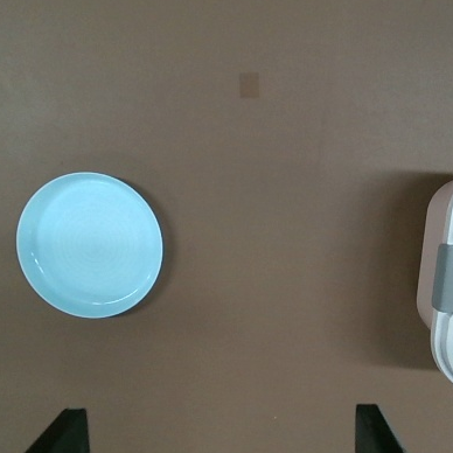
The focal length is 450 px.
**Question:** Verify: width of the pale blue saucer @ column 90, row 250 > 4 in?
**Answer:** yes

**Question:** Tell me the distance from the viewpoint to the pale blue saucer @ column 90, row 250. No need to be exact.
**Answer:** The depth is 23 in.

